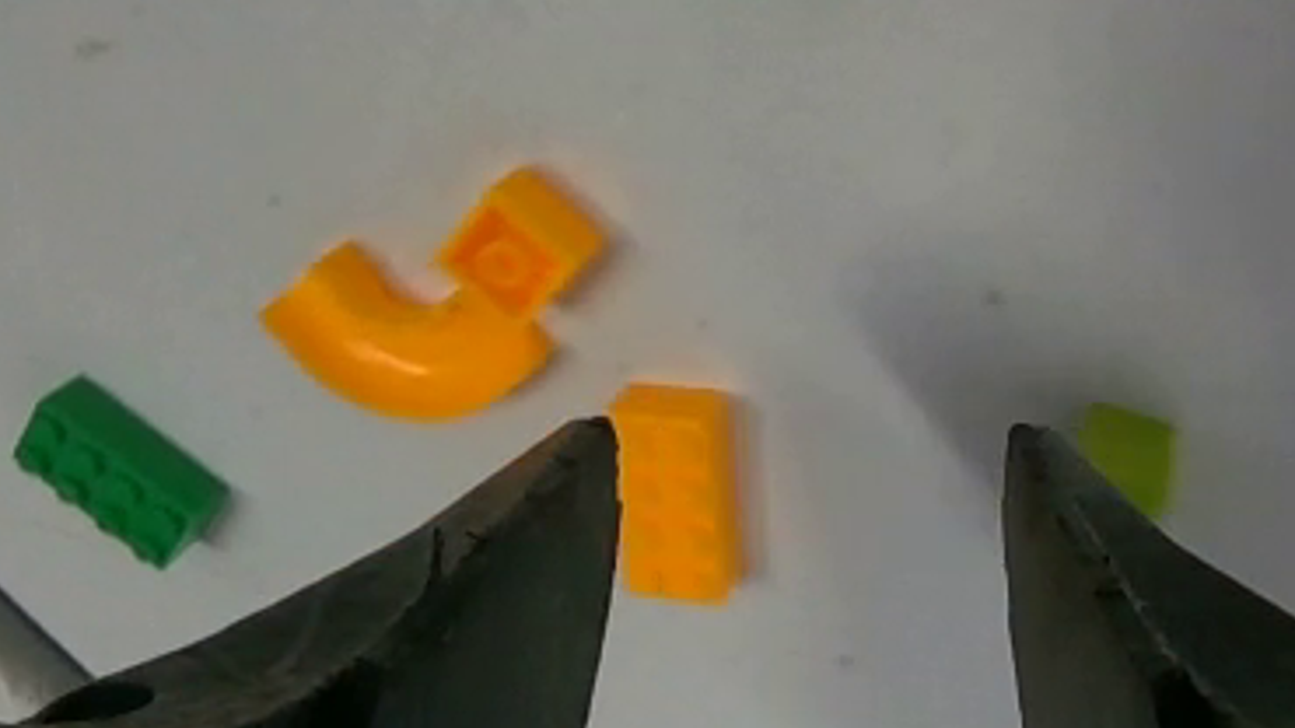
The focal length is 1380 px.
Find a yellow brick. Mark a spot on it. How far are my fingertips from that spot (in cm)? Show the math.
Where the fingertips would meet: pixel (804, 454), depth ≈ 14.9 cm
Yellow brick: pixel (673, 432), depth ≈ 19.7 cm
Forward = object depth - fingertip depth = 19.7 - 14.9 = 4.8 cm
Right of the fingertips ≈ -2.0 cm
Down from the fingertips ≈ 0.3 cm
Total distance = √(forward² + right² + down²) = √(4.8² + (-2.0)² + 0.3²) = 5.2 cm
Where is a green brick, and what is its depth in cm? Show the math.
Position in the image: (82, 446)
Opposite edges: (35, 407), (202, 535)
Size in the image = √((202 - 35)² + (535 - 407)²) = 210 px
Physical size ≈ 3.4 cm
Depth = focal length · physical size / size in the image = 1380 · 3.4 / 210 = 22.3 cm
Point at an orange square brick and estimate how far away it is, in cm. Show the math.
Position in the image: (526, 239)
Opposite edges: (477, 289), (569, 197)
Size in the image = √((569 - 477)² + (289 - 197)²) = 130 px
Physical size ≈ 1.8 cm
Depth = focal length · physical size / size in the image = 1380 · 1.8 / 130 = 19.1 cm
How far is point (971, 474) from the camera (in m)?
0.195
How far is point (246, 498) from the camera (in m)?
0.233
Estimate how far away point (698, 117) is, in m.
0.183
